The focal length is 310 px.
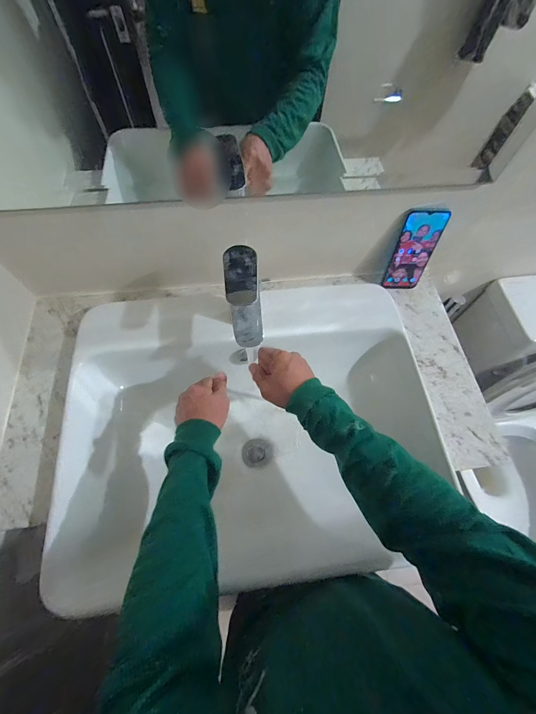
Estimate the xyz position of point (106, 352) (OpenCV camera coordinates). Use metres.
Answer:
(-0.277, -0.007, 0.527)

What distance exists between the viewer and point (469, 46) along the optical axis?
1360mm

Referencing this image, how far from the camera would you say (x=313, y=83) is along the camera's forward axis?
68.1cm

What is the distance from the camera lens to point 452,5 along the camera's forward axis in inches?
51.97

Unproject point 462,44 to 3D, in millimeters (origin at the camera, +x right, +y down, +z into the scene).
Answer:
(869, -1394, 1370)

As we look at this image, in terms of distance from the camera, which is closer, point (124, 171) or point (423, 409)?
point (423, 409)

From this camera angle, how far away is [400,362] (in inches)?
21.14

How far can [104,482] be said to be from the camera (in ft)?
1.59

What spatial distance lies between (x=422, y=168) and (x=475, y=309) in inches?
59.18

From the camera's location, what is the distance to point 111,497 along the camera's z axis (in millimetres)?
482

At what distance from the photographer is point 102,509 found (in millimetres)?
467

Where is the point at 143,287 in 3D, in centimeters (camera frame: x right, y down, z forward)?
(-24.7, -13.8, 61.1)

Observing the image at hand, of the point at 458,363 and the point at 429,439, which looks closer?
the point at 429,439

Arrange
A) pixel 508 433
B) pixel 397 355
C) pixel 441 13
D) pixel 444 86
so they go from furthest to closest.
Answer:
pixel 444 86 → pixel 441 13 → pixel 508 433 → pixel 397 355

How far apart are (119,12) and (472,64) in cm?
153.2

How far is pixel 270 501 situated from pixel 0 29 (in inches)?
38.22

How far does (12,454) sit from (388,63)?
2280mm

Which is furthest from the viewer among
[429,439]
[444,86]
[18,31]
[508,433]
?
[444,86]

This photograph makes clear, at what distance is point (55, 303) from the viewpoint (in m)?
0.59

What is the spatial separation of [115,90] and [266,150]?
568 millimetres

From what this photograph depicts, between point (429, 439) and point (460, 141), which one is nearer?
point (429, 439)

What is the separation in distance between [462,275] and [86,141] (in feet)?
3.62

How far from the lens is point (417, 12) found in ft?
4.62
